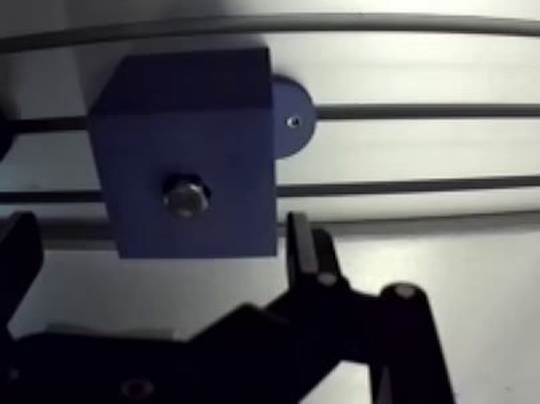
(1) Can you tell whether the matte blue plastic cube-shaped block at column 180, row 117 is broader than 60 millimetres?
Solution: yes
